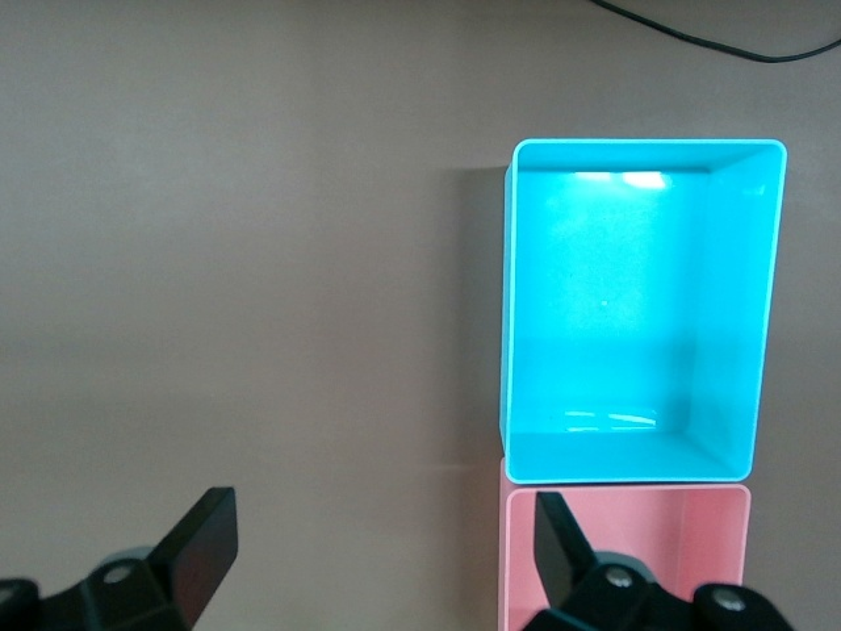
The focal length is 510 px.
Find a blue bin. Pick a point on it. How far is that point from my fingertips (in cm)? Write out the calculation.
Where the fingertips would meet: pixel (390, 502), depth ≈ 16.4 cm
Blue bin: pixel (640, 242), depth ≈ 55.3 cm
Forward = object depth - fingertip depth = 55.3 - 16.4 = 38.9 cm
Right of the fingertips ≈ 24.7 cm
Down from the fingertips ≈ -14.2 cm
Total distance = sqrt(forward^2 + right^2 + down^2) = sqrt(38.9^2 + 24.7^2 + (-14.2)^2) = 48.2 cm
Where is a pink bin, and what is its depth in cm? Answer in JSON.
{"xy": [685, 531], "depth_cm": 59.9}
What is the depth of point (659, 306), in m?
0.564
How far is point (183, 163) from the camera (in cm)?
53.7
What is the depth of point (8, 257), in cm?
55.1
